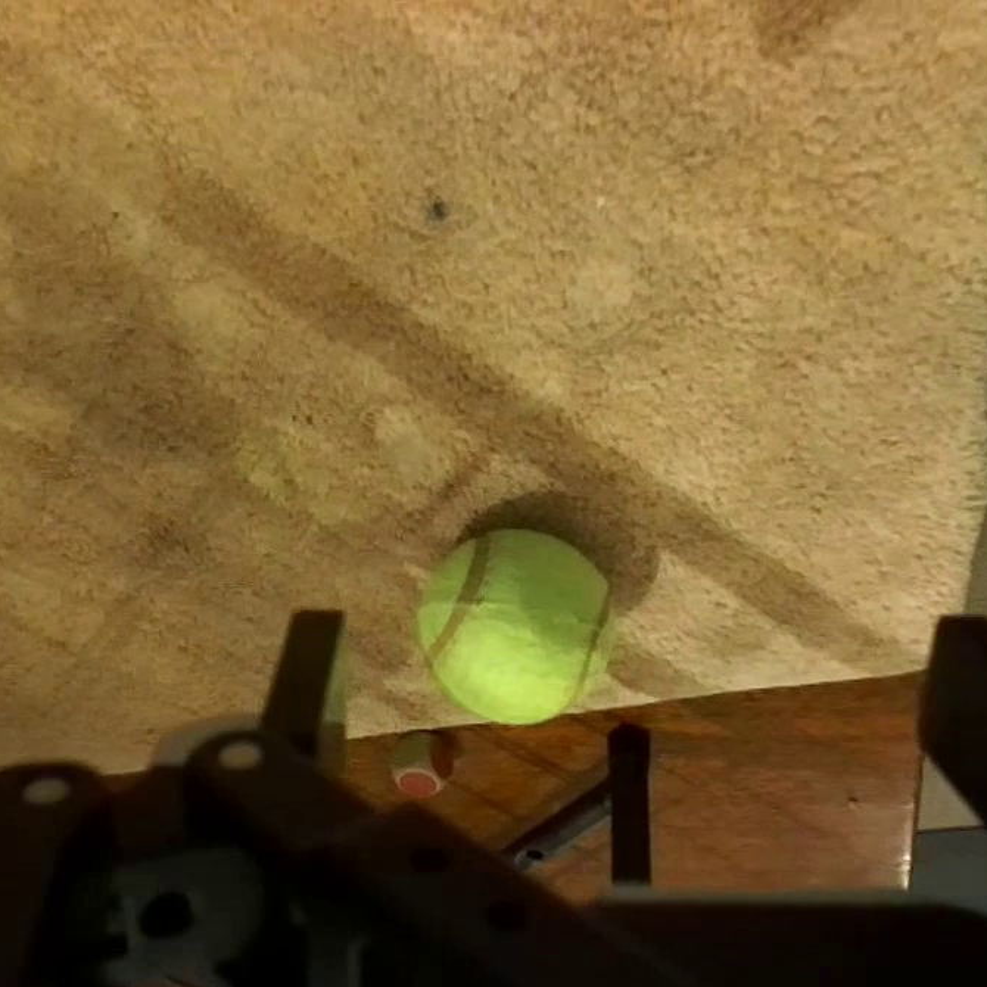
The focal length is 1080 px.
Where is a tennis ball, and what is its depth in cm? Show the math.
Position in the image: (513, 609)
Opposite edges: (505, 531), (524, 723)
Apparent span = sqrt((524 - 505)^2 + (723 - 531)^2) = 193 px
True span ≈ 6.0 cm
Distance from the camera = focal length * true span / apparent span = 1080 * 6.0 / 193 = 33.6 cm
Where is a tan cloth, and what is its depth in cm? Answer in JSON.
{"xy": [47, 321], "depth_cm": 33.3}
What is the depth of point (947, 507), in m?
0.33
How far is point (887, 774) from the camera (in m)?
0.42
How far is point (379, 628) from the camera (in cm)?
40.2
